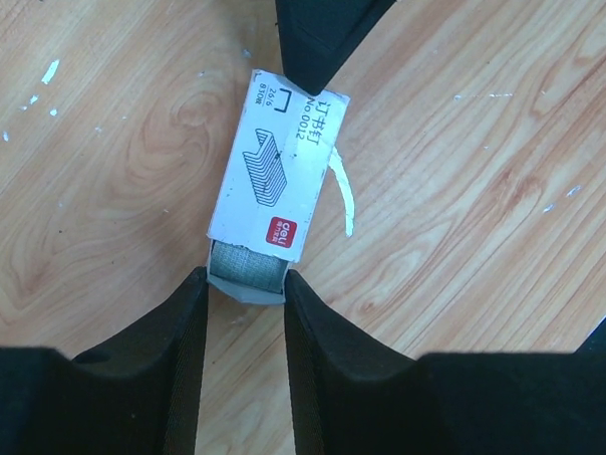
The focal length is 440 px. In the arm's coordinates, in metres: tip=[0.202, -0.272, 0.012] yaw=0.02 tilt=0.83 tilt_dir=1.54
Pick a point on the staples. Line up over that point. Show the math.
Staples: pixel (249, 265)
Spot straight below the gripper: (246, 277)
Gap right in the image ≈ 0.000 m
Gap up in the image ≈ 0.006 m
Image right, in the arm's axes = (cos(yaw), sin(yaw)) = (cos(0.02), sin(0.02)) = (1.000, 0.020)
Image up, in the arm's axes = (-sin(yaw), cos(yaw)) = (-0.020, 1.000)
Move = gap right × image right + gap up × image up = 0.000 × (1.000, 0.020) + 0.006 × (-0.020, 1.000) = (0.000, 0.006) m
Goal = tip + move = (0.202, -0.272) + (0.000, 0.006) = (0.202, -0.266) m
Length of the move = √(0.000² + 0.006²) = 0.006 m
Lined up before moving (within 0.02 m)? 0.006 < 0.02, so yes
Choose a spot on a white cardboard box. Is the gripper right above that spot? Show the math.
White cardboard box: pixel (279, 163)
Spot straight below the gripper: (246, 277)
Gap right in the image ≈ 0.009 m
Gap up in the image ≈ 0.038 m
Image right, in the arm's axes = (cos(yaw), sin(yaw)) = (cos(0.02), sin(0.02)) = (1.000, 0.020)
Image up, in the arm's axes = (-sin(yaw), cos(yaw)) = (-0.020, 1.000)
Move = gap right × image right + gap up × image up = 0.009 × (1.000, 0.020) + 0.038 × (-0.020, 1.000) = (0.008, 0.038) m
Goal = tip + move = (0.202, -0.272) + (0.008, 0.038) = (0.210, -0.234) m
Length of the move = √(0.008² + 0.038²) = 0.039 m
Lined up (within 0.02 m)? 0.039 ≥ 0.02, so no
